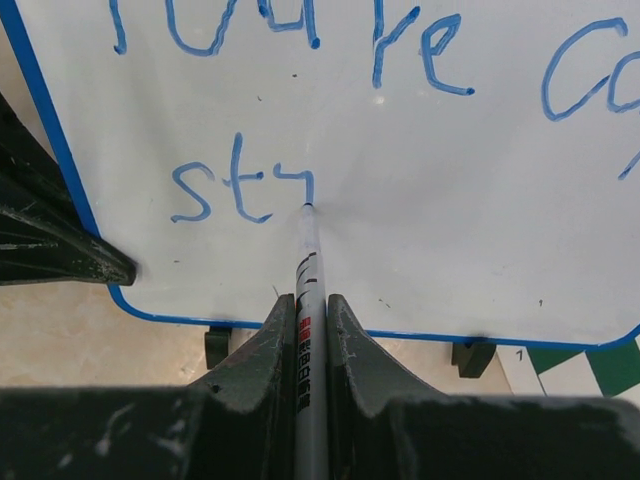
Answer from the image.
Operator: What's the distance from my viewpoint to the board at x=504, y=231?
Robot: Close to 0.192 m.
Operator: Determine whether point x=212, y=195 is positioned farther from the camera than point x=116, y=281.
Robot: no
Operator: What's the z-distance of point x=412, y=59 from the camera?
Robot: The depth is 0.138 m.
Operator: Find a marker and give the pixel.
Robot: x=306, y=244
